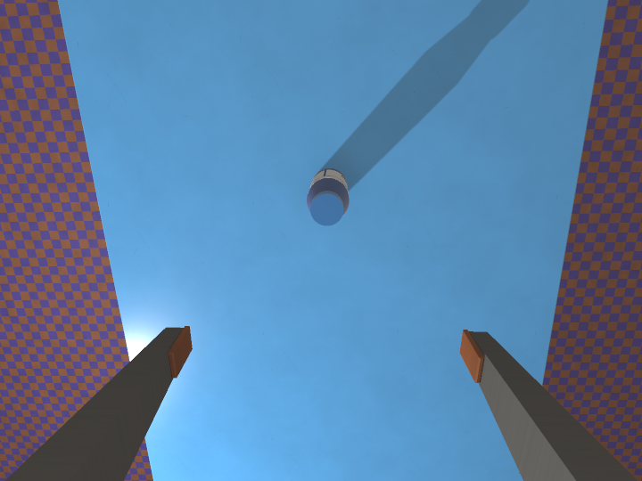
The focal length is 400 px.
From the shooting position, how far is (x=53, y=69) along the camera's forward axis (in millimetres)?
1244

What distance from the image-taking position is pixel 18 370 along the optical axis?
62.97 inches

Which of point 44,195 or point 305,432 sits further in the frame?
point 44,195

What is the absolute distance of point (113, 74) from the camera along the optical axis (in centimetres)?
44.9

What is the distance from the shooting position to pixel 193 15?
1.402 feet

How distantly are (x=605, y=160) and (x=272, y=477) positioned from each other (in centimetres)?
132.2

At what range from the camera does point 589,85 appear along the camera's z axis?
0.433 m

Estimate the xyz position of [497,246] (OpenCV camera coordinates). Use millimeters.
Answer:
(218, 7, 493)

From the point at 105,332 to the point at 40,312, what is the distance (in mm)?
251

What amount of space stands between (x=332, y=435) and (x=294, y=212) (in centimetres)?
34.1

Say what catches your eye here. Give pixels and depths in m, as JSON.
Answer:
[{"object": "bottle", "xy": [328, 197], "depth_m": 0.357}]

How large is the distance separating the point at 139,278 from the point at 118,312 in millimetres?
1127

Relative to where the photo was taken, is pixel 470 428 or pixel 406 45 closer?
pixel 406 45

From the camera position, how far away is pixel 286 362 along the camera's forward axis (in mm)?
556

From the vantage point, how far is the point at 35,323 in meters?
1.529

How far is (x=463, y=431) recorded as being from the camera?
1.903ft

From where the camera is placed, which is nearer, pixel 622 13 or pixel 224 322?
pixel 224 322

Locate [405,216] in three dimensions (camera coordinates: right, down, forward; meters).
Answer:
(0.102, -0.030, 0.485)
